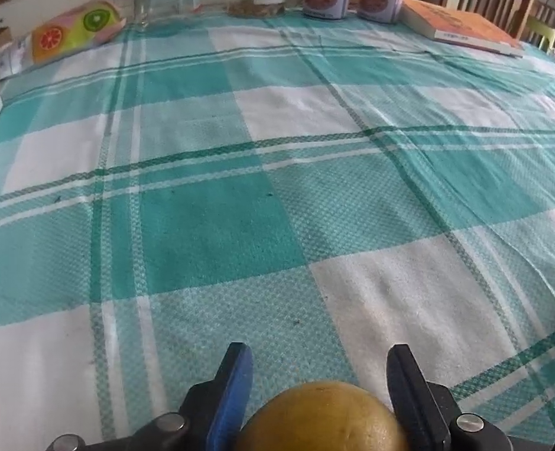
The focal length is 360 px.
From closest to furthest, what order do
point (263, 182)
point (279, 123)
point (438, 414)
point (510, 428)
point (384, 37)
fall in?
point (438, 414) < point (510, 428) < point (263, 182) < point (279, 123) < point (384, 37)

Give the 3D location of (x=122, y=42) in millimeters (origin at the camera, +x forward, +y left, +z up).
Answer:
(368, 189, 220)

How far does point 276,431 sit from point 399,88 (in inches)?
12.06

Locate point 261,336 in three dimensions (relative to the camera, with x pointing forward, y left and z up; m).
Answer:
(0.140, 0.007, -0.044)

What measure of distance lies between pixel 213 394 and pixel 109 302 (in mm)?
85

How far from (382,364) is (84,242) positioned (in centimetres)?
15.2

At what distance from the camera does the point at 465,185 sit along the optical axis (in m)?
0.215

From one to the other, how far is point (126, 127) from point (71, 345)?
0.161 metres

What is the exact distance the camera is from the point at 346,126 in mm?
247

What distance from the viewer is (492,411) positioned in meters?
0.115

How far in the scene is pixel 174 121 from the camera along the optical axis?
0.798 ft

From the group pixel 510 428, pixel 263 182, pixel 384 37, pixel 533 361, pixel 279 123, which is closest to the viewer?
pixel 510 428

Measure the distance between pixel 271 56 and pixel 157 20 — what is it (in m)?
0.191

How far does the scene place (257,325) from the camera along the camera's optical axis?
0.144 metres

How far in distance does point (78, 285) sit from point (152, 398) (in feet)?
0.217

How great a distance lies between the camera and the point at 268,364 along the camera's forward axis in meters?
0.132

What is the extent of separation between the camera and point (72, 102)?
0.882 feet

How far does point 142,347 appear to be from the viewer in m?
0.133

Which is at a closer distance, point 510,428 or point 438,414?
point 438,414

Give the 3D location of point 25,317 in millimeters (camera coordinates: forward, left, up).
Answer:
(137, 119, -39)

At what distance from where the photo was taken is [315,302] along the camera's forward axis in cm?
15.2

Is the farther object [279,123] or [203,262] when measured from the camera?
[279,123]
